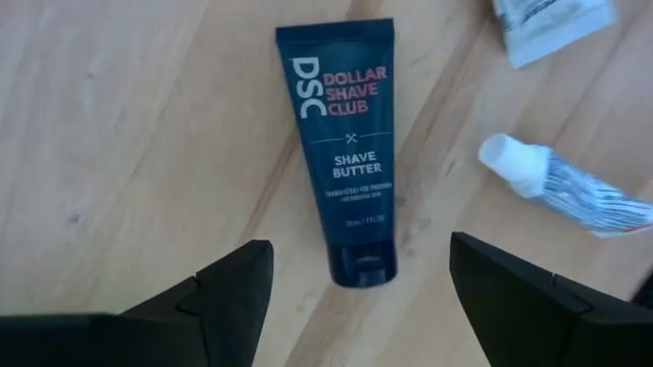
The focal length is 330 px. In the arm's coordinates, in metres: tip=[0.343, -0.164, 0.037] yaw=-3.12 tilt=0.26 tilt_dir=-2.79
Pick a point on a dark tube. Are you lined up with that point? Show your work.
Dark tube: at (345, 143)
Going straight down, the gripper lands at: (345, 226)
Gap right in the picture ~ 0.002 m
Gap up in the picture ~ 0.030 m
Picture right, in the arm's axes = (cos(yaw), sin(yaw)) = (cos(-3.12), sin(-3.12)) = (-1.000, -0.022)
Picture up, in the arm's axes = (-sin(yaw), cos(yaw)) = (0.022, -1.000)
Move = gap right * picture right + gap up * picture up = 0.002 * (-1.000, -0.022) + 0.030 * (0.022, -1.000) = (-0.001, -0.030) m
Target = tip + move = (0.343, -0.164) + (-0.001, -0.030) = (0.342, -0.194) m
Distance to move = sqrt((-0.001)**2 + (-0.030)**2) = 0.030 m
Lined up (within 0.02 m)? 0.030 >= 0.02, so no
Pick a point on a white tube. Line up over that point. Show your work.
White tube: at (564, 184)
Going straight down, the gripper lands at: (345, 226)
Gap right in the picture ~ 0.100 m
Gap up in the picture ~ 0.010 m
Picture right, in the arm's axes = (cos(yaw), sin(yaw)) = (cos(-3.12), sin(-3.12)) = (-1.000, -0.022)
Picture up, in the arm's axes = (-sin(yaw), cos(yaw)) = (0.022, -1.000)
Move = gap right * picture right + gap up * picture up = 0.100 * (-1.000, -0.022) + 0.010 * (0.022, -1.000) = (-0.100, -0.012) m
Target = tip + move = (0.343, -0.164) + (-0.100, -0.012) = (0.243, -0.176) m
Distance to move = sqrt((-0.100)**2 + (-0.012)**2) = 0.101 m
Already lined up (within 0.02 m)? 0.101 >= 0.02, so no
